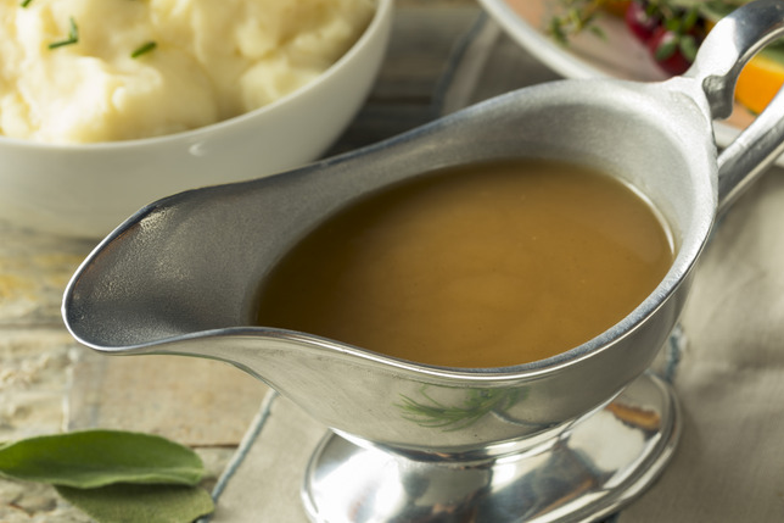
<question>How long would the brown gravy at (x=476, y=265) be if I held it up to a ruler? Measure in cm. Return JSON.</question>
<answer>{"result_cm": 10.3}</answer>
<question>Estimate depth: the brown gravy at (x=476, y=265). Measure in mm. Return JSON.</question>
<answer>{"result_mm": 361}</answer>
